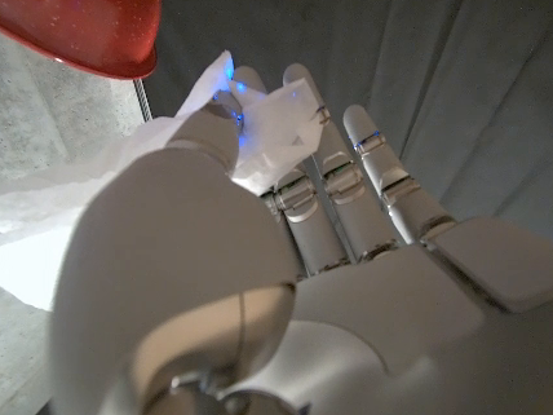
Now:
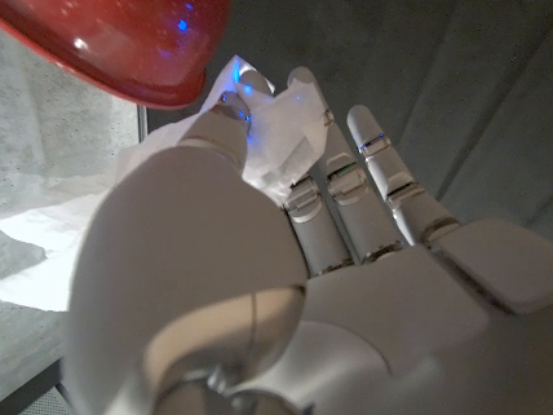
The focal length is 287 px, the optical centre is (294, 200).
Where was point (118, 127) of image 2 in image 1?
[121, 108]
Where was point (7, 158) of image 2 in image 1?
[36, 156]
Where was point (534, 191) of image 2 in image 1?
[498, 80]
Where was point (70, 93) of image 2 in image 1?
[73, 85]
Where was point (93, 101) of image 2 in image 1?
[94, 88]
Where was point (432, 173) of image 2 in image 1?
[409, 85]
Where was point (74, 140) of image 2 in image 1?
[86, 129]
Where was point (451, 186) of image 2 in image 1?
[427, 93]
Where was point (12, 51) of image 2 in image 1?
[14, 56]
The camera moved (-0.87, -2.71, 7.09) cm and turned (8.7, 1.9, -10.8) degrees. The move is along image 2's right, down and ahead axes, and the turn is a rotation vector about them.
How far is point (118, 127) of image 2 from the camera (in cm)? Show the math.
Same point in image 1: (121, 108)
Lens distortion: small, but non-square pixels can throw off triangulation
Depth by eye ~ 78.2 cm
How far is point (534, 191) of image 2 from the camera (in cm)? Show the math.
Same point in image 1: (498, 80)
Lens distortion: small, but non-square pixels can throw off triangulation
Depth by eye ~ 36.8 cm
